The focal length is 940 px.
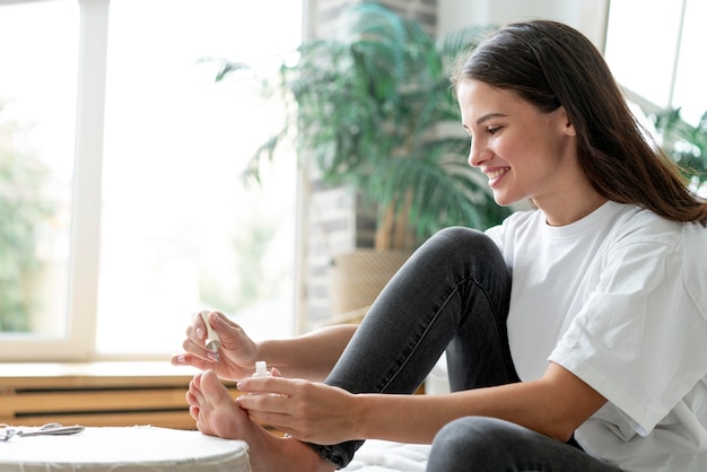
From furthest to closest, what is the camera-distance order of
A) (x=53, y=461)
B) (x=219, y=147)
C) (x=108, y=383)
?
(x=219, y=147), (x=108, y=383), (x=53, y=461)

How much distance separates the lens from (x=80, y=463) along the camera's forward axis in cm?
114

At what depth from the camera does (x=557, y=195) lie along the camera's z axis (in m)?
1.47

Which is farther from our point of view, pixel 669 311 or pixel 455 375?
pixel 455 375

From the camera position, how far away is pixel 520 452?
3.71 ft

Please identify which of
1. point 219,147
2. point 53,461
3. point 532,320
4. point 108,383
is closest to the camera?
point 53,461

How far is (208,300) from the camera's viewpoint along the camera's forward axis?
11.3 ft

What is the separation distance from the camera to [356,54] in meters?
2.93

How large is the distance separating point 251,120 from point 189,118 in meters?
0.23

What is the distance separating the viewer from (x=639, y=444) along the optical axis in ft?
4.22

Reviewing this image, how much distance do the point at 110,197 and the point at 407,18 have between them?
1.21 metres

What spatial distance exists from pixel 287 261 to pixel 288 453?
7.43 feet

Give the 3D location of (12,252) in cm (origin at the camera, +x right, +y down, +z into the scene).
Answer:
(-114, 5, 317)

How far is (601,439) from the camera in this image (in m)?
1.31

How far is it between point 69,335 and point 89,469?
2190mm

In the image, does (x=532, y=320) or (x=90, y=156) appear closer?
(x=532, y=320)

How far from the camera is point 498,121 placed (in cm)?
142

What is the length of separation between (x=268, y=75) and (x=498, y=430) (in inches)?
88.0

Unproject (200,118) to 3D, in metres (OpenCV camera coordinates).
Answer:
(-0.55, -0.42, 3.40)

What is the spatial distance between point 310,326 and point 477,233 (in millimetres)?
2094

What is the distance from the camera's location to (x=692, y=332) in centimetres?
125

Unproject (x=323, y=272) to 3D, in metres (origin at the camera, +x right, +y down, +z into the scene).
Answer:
(-0.11, 0.14, 3.48)
